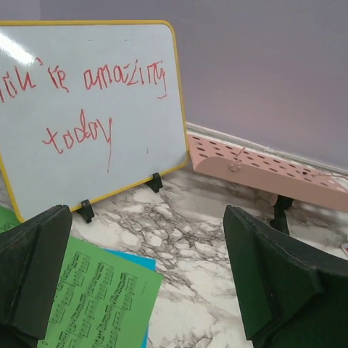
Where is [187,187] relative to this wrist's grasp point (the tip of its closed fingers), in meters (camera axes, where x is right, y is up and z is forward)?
(0.041, -0.007, 0.446)

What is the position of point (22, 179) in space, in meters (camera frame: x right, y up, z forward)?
(-0.217, -0.009, 0.393)

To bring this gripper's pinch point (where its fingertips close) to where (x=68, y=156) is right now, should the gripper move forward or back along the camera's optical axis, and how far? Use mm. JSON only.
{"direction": "forward", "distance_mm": 285}

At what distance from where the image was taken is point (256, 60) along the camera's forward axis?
643 mm

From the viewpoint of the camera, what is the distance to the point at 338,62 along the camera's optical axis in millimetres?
632

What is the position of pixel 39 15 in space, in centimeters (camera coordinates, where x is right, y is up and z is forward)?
(-29.0, 34.1, 59.6)

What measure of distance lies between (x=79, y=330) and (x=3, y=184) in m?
0.275

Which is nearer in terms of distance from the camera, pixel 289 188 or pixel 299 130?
pixel 289 188

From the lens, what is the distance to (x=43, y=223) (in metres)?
0.112

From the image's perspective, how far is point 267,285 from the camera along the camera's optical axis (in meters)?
0.093

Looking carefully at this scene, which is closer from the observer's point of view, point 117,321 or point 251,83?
point 117,321

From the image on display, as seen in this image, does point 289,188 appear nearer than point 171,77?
Yes

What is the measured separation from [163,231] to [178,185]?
0.121 m

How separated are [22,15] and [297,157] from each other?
2.408 ft

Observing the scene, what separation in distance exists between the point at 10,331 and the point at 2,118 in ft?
1.156

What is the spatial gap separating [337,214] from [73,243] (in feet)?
1.925

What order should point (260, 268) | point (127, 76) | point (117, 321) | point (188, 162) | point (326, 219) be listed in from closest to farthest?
point (260, 268), point (117, 321), point (127, 76), point (188, 162), point (326, 219)

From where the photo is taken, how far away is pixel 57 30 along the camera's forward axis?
395 mm

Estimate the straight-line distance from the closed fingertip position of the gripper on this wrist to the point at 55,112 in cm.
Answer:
32.7

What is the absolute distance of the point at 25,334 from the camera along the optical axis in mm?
95

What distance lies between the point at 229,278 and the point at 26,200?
343 millimetres

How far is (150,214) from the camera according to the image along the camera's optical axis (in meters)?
0.518

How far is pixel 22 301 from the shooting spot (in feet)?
0.305

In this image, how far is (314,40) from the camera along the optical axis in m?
0.604

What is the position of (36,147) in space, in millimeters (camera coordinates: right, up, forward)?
(-198, 38, 399)

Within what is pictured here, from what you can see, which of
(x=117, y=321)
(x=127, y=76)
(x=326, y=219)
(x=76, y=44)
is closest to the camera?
(x=117, y=321)

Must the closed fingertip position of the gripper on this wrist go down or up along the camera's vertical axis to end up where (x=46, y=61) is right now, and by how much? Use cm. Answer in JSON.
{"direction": "up", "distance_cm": 17.9}
